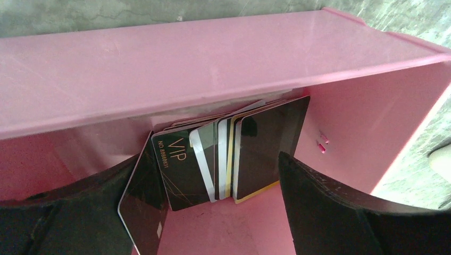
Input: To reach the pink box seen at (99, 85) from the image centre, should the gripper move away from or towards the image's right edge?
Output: away from
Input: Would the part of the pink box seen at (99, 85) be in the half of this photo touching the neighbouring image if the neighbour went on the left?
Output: yes
